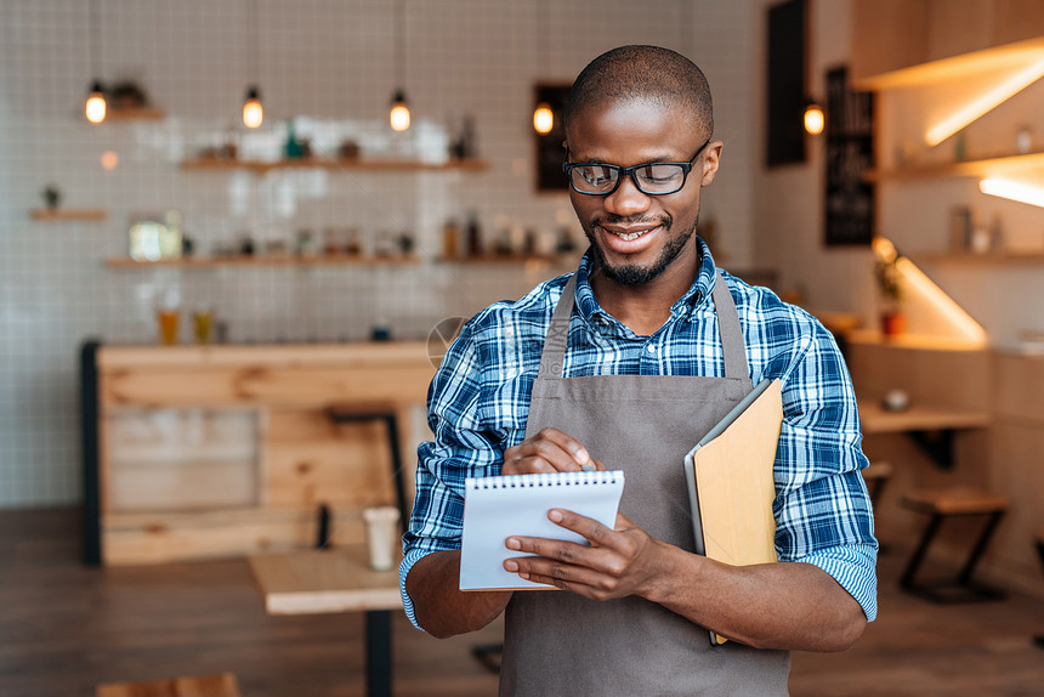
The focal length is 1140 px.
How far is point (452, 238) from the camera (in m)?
6.840
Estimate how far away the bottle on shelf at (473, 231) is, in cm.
684.4
